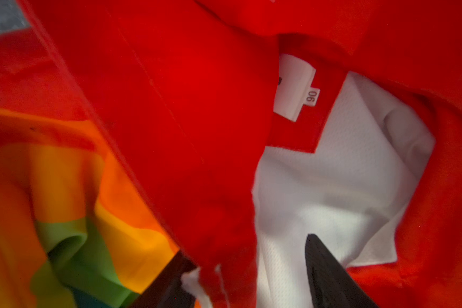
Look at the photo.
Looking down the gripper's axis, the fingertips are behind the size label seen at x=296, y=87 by 4.2 cm.
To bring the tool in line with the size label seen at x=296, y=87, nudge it right.
